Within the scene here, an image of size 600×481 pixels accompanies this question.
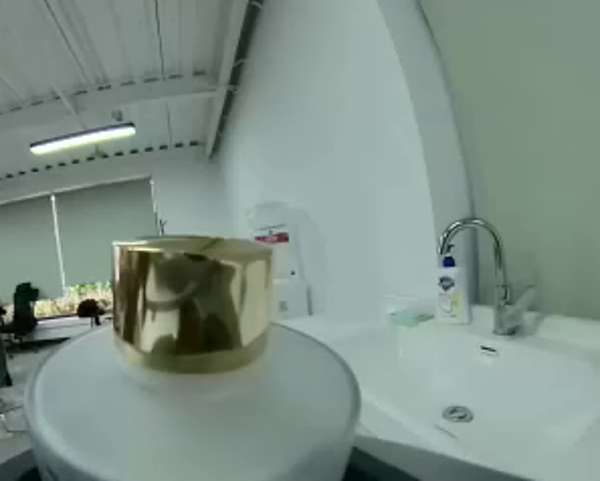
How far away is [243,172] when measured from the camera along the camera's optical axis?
317.7 cm

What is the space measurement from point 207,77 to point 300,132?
5.952ft

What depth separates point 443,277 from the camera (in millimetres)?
821

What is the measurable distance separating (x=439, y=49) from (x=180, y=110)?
3284 millimetres

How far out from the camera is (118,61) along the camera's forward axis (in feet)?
7.526

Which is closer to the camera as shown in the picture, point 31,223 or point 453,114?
point 453,114

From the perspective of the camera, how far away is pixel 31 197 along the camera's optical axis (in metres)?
3.671

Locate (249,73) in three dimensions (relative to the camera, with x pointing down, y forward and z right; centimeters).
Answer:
(-143.6, 250.8, -35.8)

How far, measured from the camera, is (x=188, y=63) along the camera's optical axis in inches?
105.61

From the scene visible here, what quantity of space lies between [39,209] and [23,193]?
393 mm

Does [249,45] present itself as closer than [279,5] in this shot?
No

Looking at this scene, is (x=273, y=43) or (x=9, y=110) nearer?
(x=273, y=43)

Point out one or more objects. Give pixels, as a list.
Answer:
- white bottle (188, 465)
- gold cap (192, 302)

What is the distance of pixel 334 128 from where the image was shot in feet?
4.662

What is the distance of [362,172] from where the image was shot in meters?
1.272

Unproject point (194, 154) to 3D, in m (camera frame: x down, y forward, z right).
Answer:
(-1.413, 4.651, -1.600)

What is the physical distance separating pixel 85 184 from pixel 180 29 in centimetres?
313.0

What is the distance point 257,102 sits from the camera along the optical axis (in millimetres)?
2435
